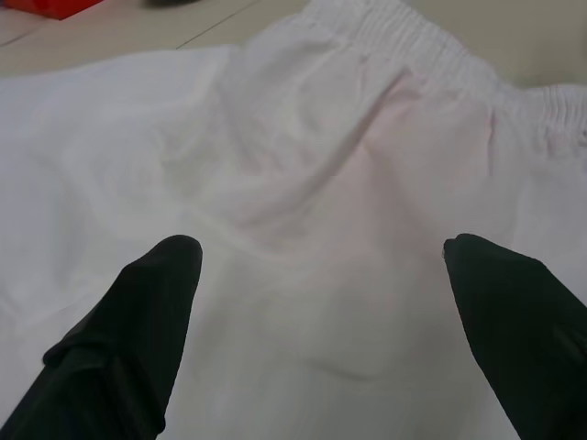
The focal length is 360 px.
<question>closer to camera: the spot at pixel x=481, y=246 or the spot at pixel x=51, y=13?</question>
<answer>Should be the spot at pixel x=481, y=246.</answer>
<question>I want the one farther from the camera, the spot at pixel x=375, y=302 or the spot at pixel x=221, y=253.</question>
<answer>That's the spot at pixel x=221, y=253.</answer>
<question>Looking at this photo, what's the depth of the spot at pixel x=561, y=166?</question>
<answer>I'd say 183 millimeters.</answer>
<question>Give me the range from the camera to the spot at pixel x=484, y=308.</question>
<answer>Roughly 79 millimeters from the viewpoint.</answer>
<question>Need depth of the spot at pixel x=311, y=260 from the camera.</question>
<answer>It's about 157 millimeters away.</answer>
